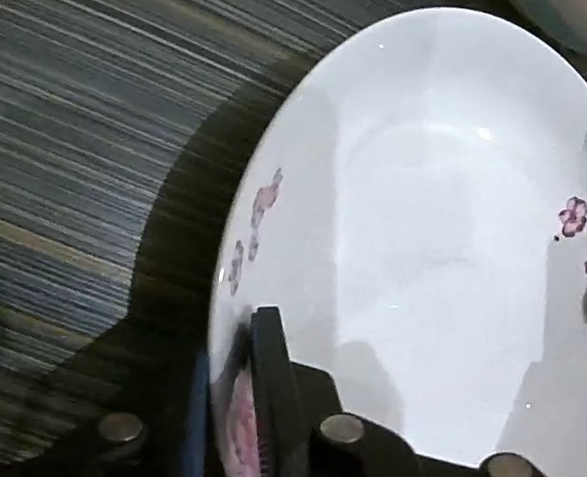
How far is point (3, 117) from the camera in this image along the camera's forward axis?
117 millimetres

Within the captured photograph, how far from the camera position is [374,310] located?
0.502ft

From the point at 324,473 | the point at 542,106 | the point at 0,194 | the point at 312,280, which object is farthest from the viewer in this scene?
the point at 542,106

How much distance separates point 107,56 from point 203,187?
0.043 m

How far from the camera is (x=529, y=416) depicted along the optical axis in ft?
0.591

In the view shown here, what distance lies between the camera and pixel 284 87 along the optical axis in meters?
0.153

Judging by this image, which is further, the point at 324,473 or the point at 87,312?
the point at 87,312

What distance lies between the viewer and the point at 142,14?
0.443ft

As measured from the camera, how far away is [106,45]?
0.427 ft

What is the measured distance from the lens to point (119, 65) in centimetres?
13.2

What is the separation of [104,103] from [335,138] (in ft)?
0.198

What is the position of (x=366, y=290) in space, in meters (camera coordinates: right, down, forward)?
(0.020, 0.015, 0.151)

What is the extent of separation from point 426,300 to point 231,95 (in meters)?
0.084

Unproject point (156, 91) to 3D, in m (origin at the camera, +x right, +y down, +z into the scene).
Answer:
(-0.036, -0.038, 0.136)

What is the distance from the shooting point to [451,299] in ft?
0.548

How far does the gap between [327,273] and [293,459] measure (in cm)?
7.2

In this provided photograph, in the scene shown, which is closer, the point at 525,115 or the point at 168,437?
the point at 168,437

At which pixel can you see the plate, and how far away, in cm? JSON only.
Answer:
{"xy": [425, 237], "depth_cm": 16.2}
